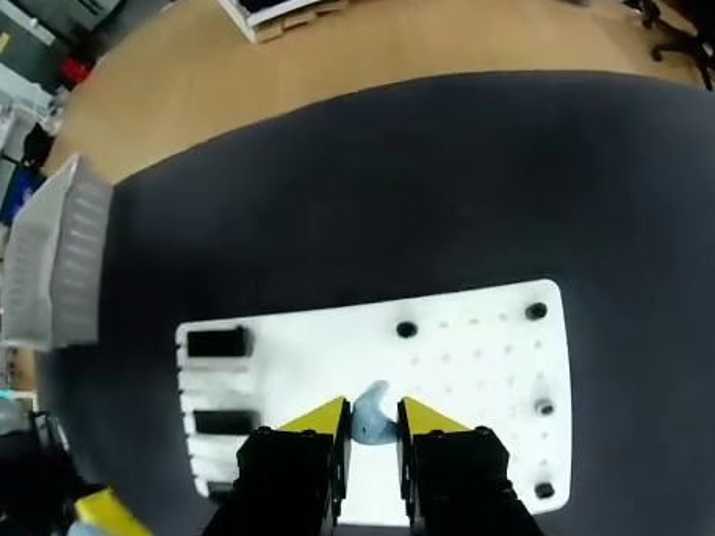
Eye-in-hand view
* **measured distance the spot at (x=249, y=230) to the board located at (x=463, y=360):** 190 millimeters
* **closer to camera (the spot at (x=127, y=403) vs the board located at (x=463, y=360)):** The board located at (x=463, y=360)
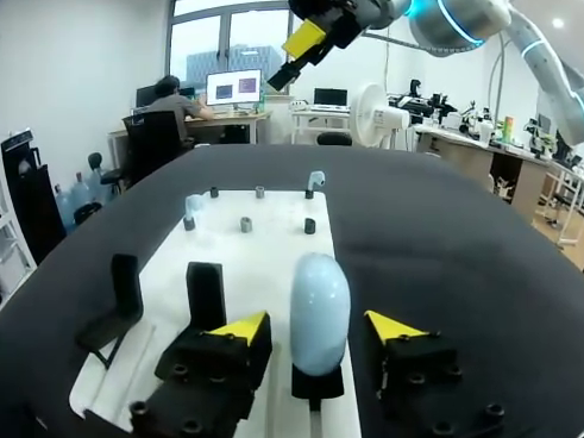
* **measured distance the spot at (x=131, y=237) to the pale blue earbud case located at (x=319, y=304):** 234 millimeters
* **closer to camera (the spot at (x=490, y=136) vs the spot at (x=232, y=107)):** The spot at (x=490, y=136)
